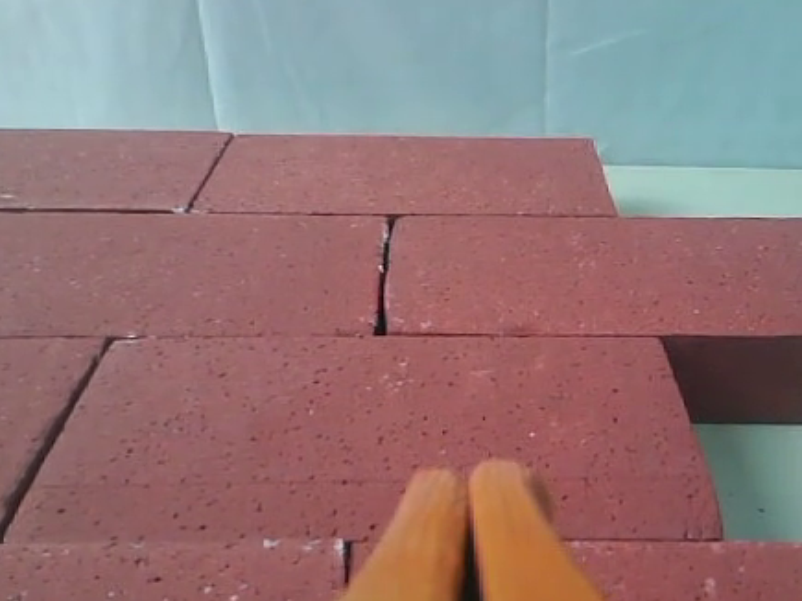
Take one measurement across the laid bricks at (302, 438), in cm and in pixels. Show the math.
Physical span: about 23.4 cm
Opposite edges: (57, 439), (693, 438)
Apparent span = sqrt((693 - 57)^2 + (439 - 438)^2) = 636 px
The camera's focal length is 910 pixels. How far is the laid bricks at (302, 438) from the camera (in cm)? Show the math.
Distance from the camera = focal length * physical span / apparent span = 910 * 23.4 / 636 = 33.5 cm
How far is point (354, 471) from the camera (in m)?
0.322
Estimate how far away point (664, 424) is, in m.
0.349
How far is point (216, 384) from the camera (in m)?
0.363
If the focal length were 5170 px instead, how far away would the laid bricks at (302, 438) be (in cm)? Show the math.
Distance from the camera = focal length * physical span / apparent span = 5170 * 23.4 / 636 = 190.2 cm
